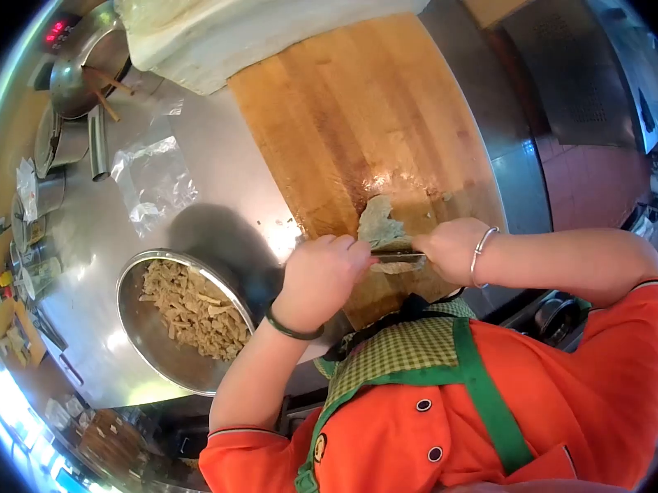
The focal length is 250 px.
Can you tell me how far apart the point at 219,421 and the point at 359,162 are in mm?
387

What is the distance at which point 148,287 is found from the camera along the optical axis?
0.36 m

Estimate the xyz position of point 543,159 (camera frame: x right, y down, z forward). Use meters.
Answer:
(1.290, -0.550, 1.043)

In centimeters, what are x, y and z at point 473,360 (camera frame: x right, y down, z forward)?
(11.9, 9.5, 16.9)

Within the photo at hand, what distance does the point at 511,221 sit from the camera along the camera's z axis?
1.15 m

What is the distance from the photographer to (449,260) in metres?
0.24

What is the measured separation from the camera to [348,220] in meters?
0.37

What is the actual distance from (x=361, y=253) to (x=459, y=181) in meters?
0.22

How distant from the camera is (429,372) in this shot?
0.18 meters

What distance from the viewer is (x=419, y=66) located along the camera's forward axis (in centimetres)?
29.6

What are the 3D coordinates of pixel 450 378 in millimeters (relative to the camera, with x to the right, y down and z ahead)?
(97, 106, 165)

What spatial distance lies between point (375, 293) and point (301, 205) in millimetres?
185

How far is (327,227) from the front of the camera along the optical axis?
0.37m

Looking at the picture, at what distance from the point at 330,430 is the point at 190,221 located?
43.1cm

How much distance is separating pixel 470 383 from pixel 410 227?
10.22 inches

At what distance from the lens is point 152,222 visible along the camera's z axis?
379mm

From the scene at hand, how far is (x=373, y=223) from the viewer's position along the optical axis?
35.7 centimetres
